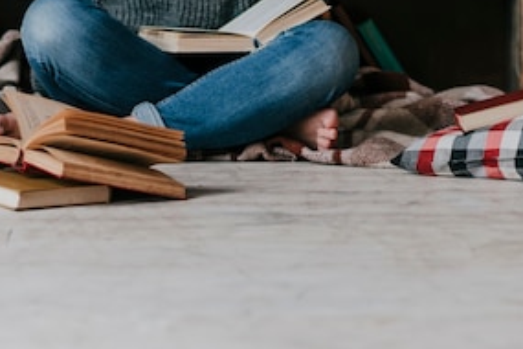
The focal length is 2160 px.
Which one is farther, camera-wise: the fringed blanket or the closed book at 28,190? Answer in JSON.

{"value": "fringed blanket"}

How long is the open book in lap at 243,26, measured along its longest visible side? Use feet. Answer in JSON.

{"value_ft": 0.9}

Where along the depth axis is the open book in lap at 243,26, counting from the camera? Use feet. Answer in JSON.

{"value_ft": 10.2}

